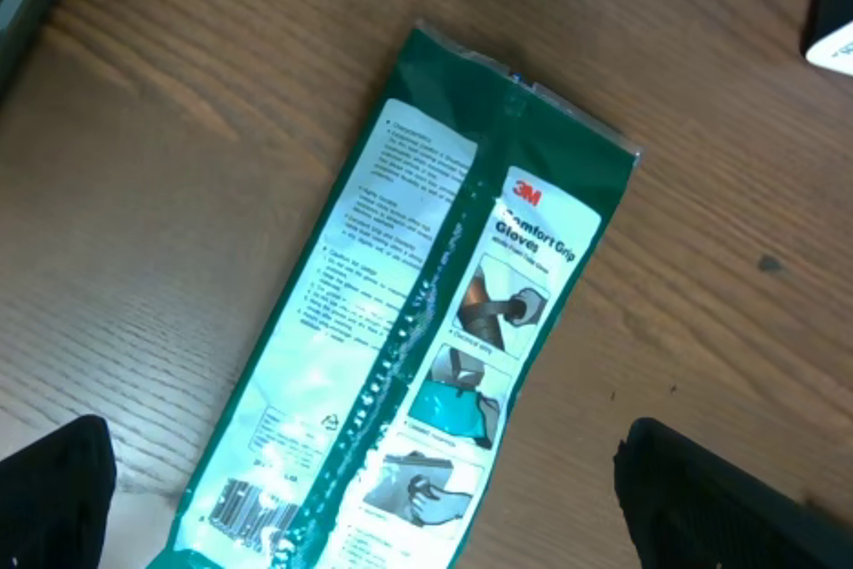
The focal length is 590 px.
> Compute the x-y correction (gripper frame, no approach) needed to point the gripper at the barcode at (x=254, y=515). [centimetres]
5.1 centimetres left and 16.8 centimetres down.
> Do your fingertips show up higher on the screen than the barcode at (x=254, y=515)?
Yes.
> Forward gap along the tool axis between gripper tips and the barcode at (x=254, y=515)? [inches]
4.9 inches.
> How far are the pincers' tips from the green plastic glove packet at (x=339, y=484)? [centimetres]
20.3 centimetres.
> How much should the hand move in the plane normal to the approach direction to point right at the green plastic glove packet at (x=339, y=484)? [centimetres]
1.0 centimetres left and 15.5 centimetres down.
